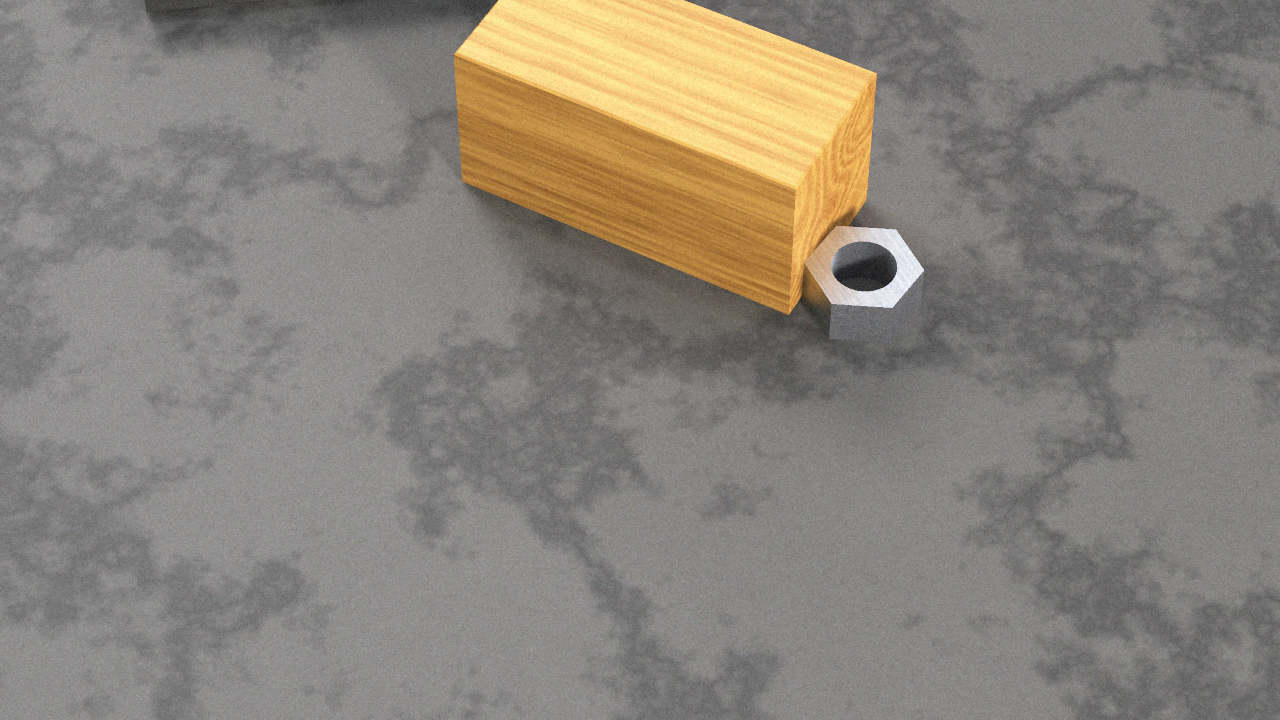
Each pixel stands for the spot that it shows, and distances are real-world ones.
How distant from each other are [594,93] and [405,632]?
0.14 m

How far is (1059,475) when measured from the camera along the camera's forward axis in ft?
2.42

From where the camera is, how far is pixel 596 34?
765 mm

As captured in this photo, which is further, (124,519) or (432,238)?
(432,238)

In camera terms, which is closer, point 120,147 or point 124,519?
point 124,519

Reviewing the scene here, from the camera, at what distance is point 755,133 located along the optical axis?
744 mm

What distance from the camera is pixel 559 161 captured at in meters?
0.77

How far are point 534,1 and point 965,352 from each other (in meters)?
0.14

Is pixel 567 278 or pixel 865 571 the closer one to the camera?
pixel 865 571

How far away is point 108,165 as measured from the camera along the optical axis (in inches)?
31.57

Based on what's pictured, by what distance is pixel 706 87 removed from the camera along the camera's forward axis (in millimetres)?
754

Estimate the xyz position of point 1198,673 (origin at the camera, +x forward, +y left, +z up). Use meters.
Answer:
(0.702, -0.127, -0.071)

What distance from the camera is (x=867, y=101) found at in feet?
2.49

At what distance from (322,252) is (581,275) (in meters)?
0.07

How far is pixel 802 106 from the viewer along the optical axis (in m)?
0.75

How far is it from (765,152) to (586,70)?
5.1cm

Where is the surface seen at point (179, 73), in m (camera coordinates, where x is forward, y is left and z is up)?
(0.823, 0.123, 0.076)

